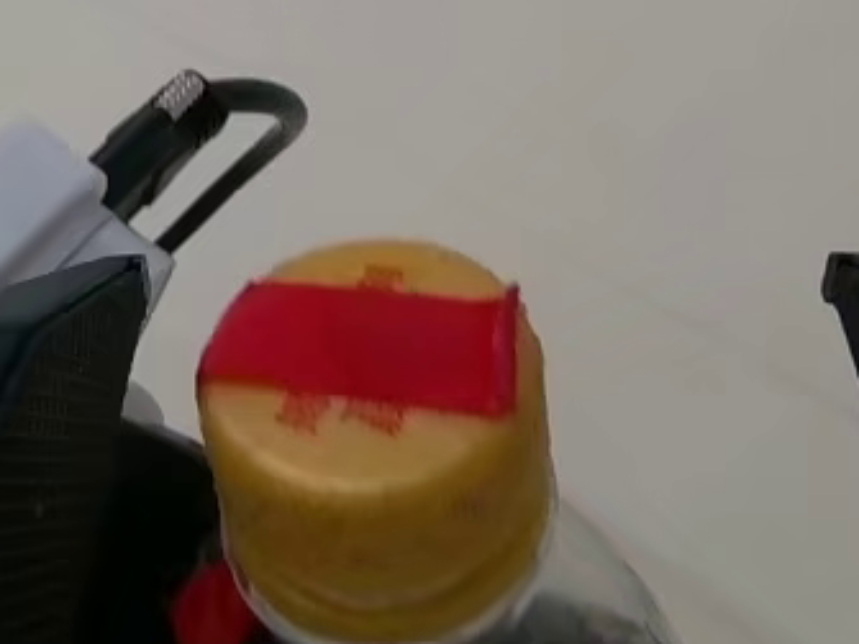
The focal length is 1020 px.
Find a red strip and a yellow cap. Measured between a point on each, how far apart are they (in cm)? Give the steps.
Red strip: pixel (406, 350), depth ~ 8.8 cm
Yellow cap: pixel (383, 529), depth ~ 8.0 cm
Gap in the image plane ~ 1.3 cm
Depth gap = 8.8 - 8.0 = 0.8 cm
Total distance = sqrt(gap in the image plane**2 + depth gap**2) = sqrt(1.3**2 + 0.8**2) = 1.5 cm
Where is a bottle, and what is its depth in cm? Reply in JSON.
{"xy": [411, 632], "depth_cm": 8.6}
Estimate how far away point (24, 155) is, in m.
0.13
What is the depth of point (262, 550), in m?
0.09
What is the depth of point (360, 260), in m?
0.10
